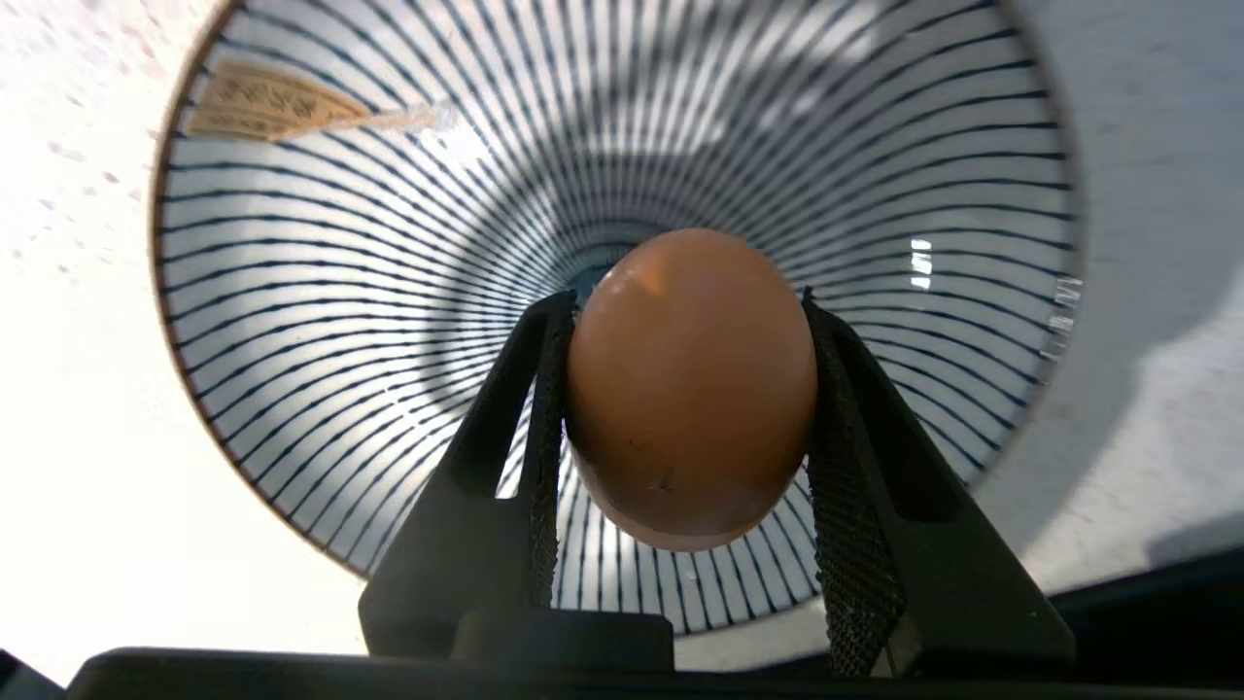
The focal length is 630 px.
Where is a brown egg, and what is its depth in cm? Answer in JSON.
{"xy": [689, 389], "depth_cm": 9.7}
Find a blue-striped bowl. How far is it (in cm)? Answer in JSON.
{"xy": [389, 194], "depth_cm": 13.1}
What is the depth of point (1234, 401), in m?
0.17
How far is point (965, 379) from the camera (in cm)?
16.3
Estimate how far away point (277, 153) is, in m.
0.12
